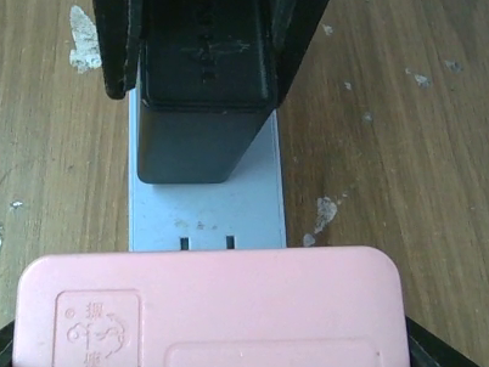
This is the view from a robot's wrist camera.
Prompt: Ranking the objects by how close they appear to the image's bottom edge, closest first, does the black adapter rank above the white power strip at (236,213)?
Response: no

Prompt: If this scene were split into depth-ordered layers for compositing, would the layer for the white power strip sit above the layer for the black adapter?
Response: no

